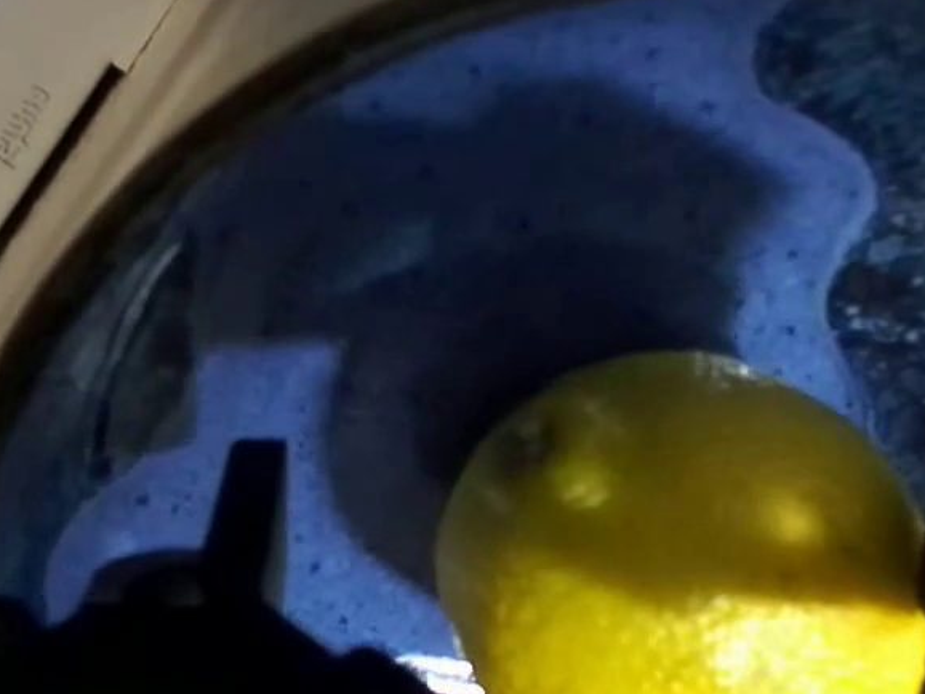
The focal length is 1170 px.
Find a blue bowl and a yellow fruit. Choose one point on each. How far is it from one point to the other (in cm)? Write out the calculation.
Blue bowl: at (818, 149), depth ≈ 16.9 cm
Yellow fruit: at (682, 522), depth ≈ 15.3 cm
Gap in the image plane ≈ 5.6 cm
Depth gap = 16.9 − 15.3 = 1.6 cm
Distance = √(gap in the image plane² + depth gap²) = √(5.6² + 1.6²) = 5.8 cm
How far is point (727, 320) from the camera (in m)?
0.189
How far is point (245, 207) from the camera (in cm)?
15.9
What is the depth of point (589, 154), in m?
0.169
